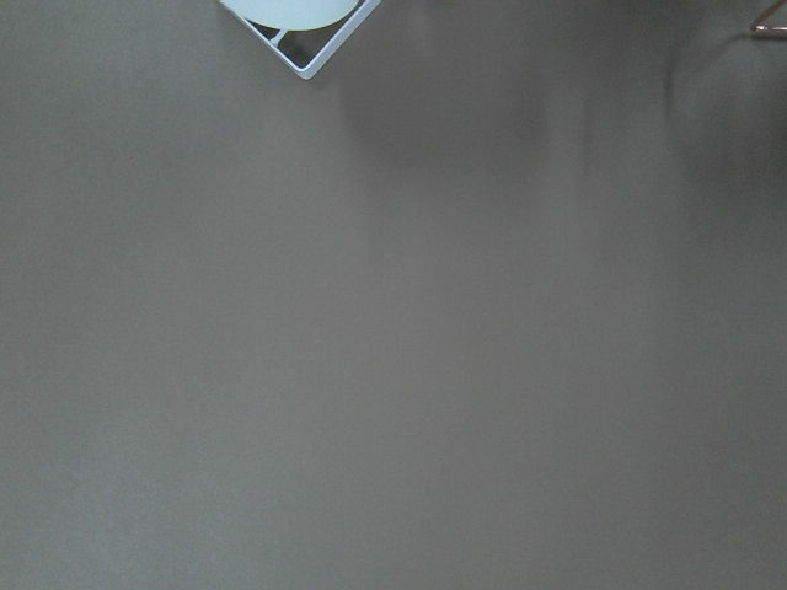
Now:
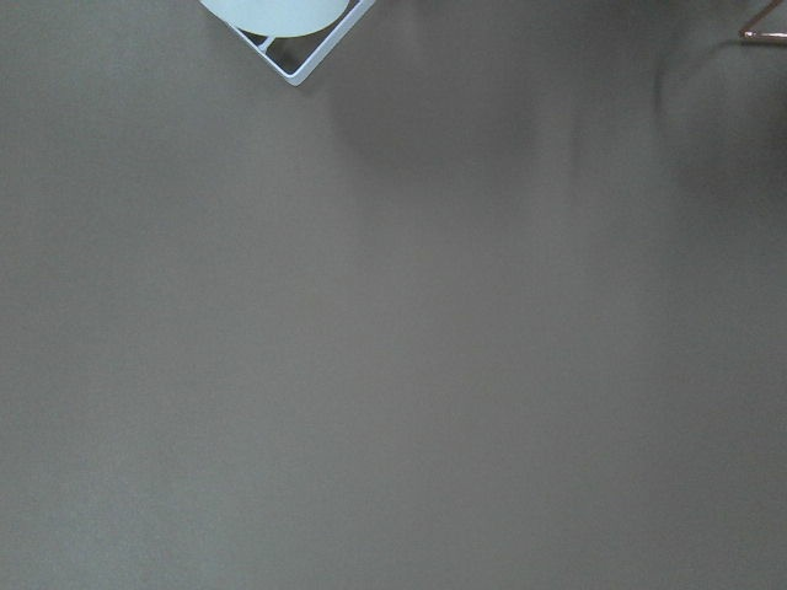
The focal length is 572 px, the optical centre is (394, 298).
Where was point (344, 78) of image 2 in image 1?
[355, 71]
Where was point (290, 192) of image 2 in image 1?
[301, 185]
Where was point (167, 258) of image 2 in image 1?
[179, 251]
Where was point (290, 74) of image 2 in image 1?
[302, 68]
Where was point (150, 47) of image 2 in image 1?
[162, 41]
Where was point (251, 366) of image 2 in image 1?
[261, 358]
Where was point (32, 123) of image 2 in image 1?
[45, 117]
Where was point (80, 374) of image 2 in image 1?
[93, 365]
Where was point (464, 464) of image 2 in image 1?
[473, 456]
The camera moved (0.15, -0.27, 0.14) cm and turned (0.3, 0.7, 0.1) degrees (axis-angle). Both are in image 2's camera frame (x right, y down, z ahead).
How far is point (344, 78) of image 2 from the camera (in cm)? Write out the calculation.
In image 1: (355, 71)
Lens distortion: small
With the camera's turn undone = (355, 71) rotated by (-0.3, -0.7, -0.1) degrees = (348, 74)
Shift in x = 348 - 344 = 4 px, too small to triangulate
Depth by eye ≈ 34.1 cm
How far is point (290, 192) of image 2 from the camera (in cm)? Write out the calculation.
In image 1: (301, 185)
Lens distortion: small
With the camera's turn undone = (301, 185) rotated by (-0.3, -0.7, -0.1) degrees = (294, 188)
Shift in x = 294 - 290 = 4 px, too small to triangulate
Depth by eye ≈ 34.4 cm
